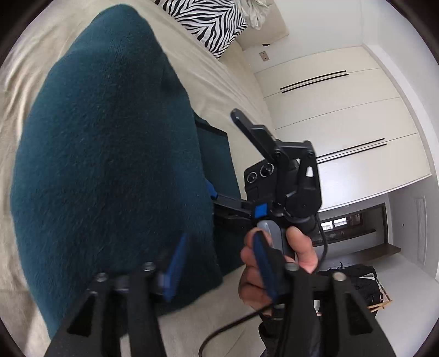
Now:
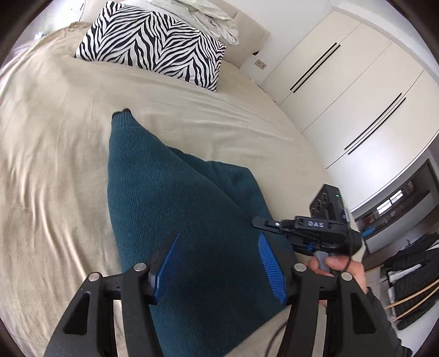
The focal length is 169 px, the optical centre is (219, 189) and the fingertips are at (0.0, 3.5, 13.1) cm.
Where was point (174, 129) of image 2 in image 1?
[180, 73]
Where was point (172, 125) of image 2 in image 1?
[179, 69]
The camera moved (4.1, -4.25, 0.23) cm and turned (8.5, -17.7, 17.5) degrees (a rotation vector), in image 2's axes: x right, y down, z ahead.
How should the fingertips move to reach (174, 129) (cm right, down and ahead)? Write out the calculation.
Match in image 1: (180, 73)
Lens distortion: too large to triangulate
Depth ≈ 30.1 cm
Right of the camera ≈ -8.5 cm
Down from the camera ≈ -11.6 cm
Offset = (right, down, depth) − fingertips = (-8.5, -11.6, 30.1) − (0.0, 3.5, 13.1) = (-8.5, -15.1, 17.0) cm
Between the fingers? no
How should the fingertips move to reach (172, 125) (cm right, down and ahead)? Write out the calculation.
Match in image 1: (179, 69)
Lens distortion: too large to triangulate
Depth ≈ 30.4 cm
Right of the camera ≈ -9.1 cm
Down from the camera ≈ -12.7 cm
Offset = (right, down, depth) − fingertips = (-9.1, -12.7, 30.4) − (0.0, 3.5, 13.1) = (-9.1, -16.2, 17.3) cm
Between the fingers? no
